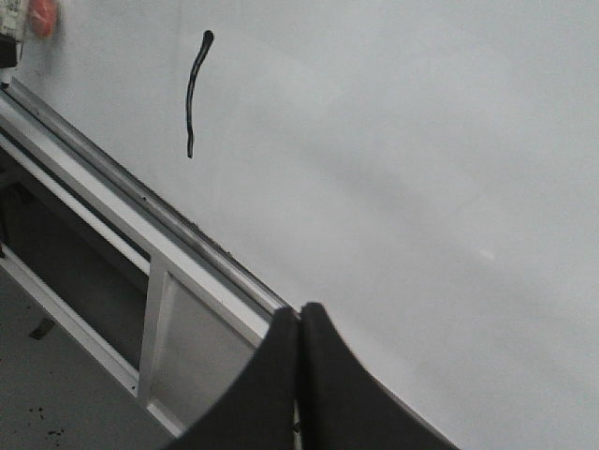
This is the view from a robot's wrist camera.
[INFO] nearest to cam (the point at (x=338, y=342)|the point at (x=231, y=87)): point at (x=338, y=342)
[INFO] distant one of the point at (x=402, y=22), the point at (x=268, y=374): point at (x=402, y=22)
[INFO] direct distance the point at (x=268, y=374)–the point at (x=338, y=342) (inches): 0.7
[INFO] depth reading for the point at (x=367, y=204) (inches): 9.3
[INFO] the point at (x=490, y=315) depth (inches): 8.9
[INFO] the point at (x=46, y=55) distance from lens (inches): 13.2
